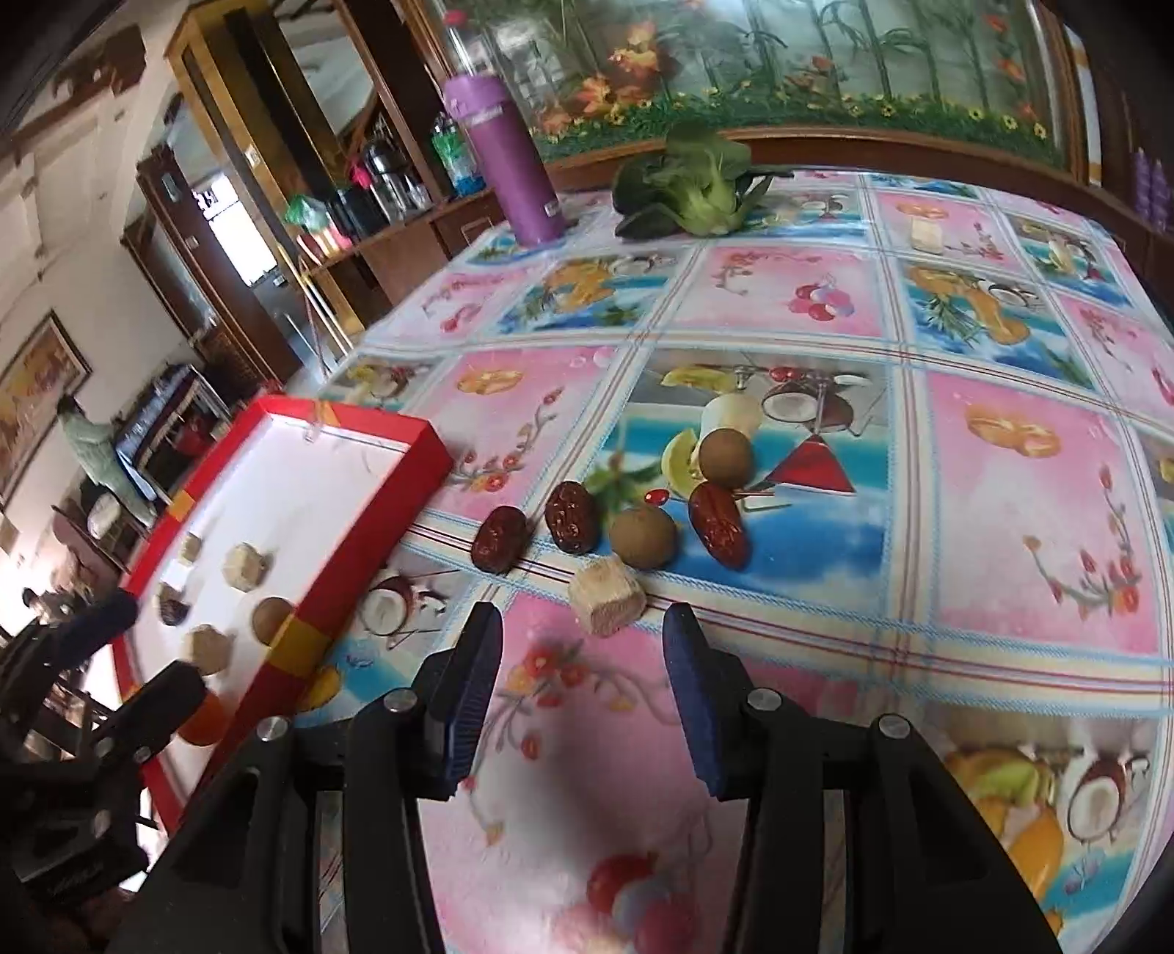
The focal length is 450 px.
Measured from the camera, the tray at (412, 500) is 8.2 in away.
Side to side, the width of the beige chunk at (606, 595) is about 0.8 in.
